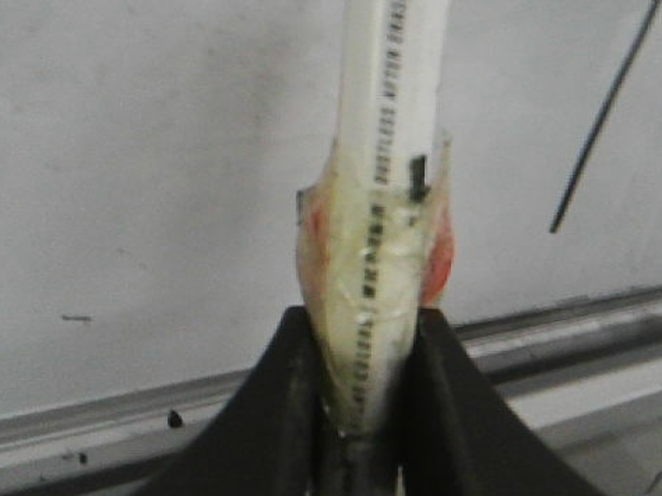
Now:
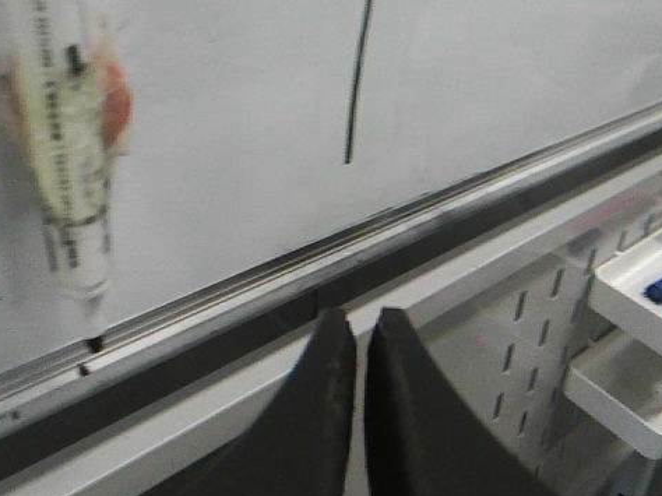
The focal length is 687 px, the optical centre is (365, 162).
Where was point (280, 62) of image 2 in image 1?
[513, 89]
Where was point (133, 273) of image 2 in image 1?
[258, 317]
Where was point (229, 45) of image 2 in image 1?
[457, 54]
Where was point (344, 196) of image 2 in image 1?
[535, 272]
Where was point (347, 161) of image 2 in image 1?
[552, 230]
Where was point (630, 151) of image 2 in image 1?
out of view
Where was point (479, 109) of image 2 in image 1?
out of view
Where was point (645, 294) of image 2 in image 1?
out of view
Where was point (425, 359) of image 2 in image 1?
on the gripper
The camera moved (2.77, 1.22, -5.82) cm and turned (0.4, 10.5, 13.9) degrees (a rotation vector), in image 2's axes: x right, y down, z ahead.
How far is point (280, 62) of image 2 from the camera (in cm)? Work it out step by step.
Same point in image 1: (513, 89)
Lens distortion: small
With the camera's turn undone = (513, 89) rotated by (-0.4, -10.5, -13.9) degrees = (365, 78)
Shift in x = 365 - 280 = 85 px
Pixels from centre = 365 - 365 = 0 px
Depth = (focal length * move right - pixels from centre * move ahead) / shift = (687 * 2.77 - 0 * (-5.82)) / 85 = (1902.99 - 0) / 85 = 1902.99 / 85 = 22.4 cm
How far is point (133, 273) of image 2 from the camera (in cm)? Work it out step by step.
Same point in image 1: (258, 317)
Lens distortion: small
With the camera's turn undone = (258, 317) rotated by (-0.4, -10.5, -13.9) degrees = (168, 366)
Shift in y = 366 - 273 = 93 px
Pixels from centre = 366 - 162 = 204 px
Depth = (focal length * move down - pixels from centre * move ahead) / shift = (687 * 1.22 - 204 * (-5.82)) / 93 = (838.14 - (-1187.28)) / 93 = 2025.42 / 93 = 21.8 cm
